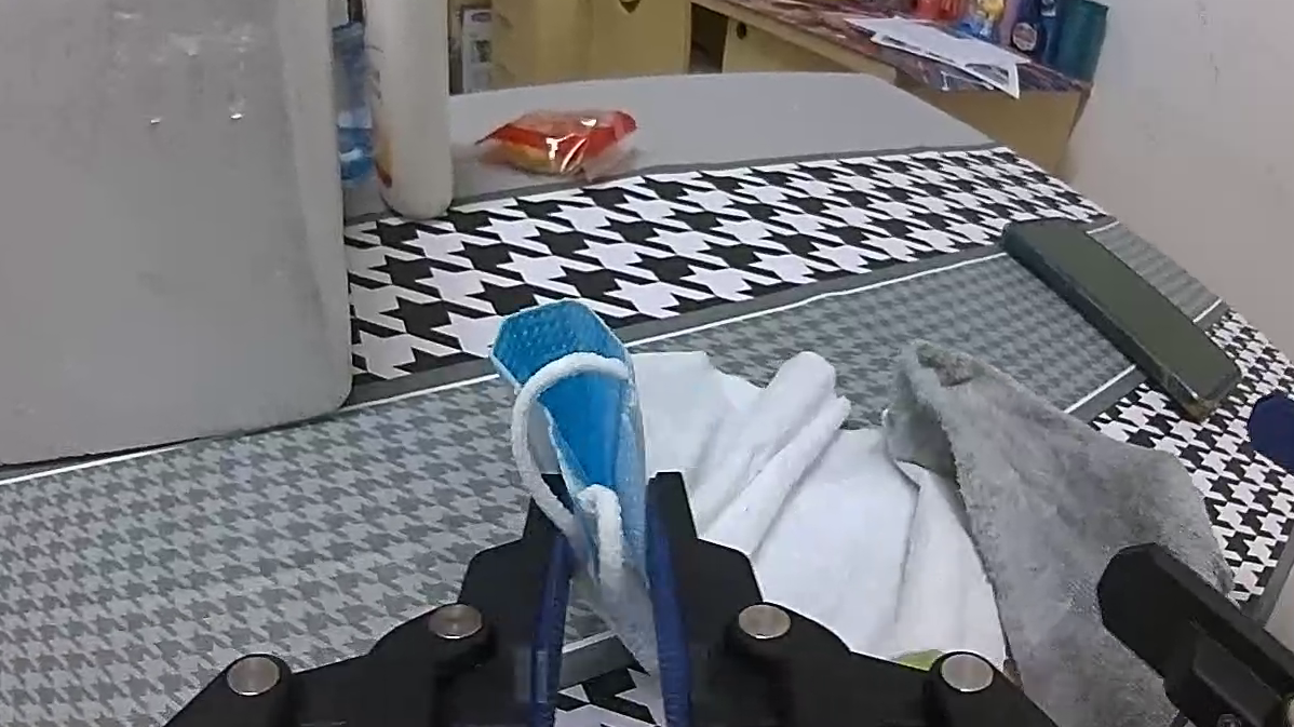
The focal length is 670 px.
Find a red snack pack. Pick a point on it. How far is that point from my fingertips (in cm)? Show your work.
Where the fingertips would meet: at (604, 494), depth ≈ 13.1 cm
Red snack pack: at (558, 140), depth ≈ 34.6 cm
Ahead = object depth - fingertip depth = 34.6 - 13.1 = 21.5 cm
Right of the fingertips ≈ -2.5 cm
Down from the fingertips ≈ -13.1 cm
Distance = √(ahead² + right² + down²) = √(21.5² + (-2.5)² + (-13.1)²) = 25.3 cm
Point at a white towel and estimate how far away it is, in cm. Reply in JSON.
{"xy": [796, 478], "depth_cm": 17.0}
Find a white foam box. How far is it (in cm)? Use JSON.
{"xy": [94, 184], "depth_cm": 13.1}
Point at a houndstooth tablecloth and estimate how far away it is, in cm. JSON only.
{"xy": [116, 575], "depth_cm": 14.7}
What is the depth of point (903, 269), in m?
0.305
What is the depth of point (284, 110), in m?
0.144
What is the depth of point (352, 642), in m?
0.147
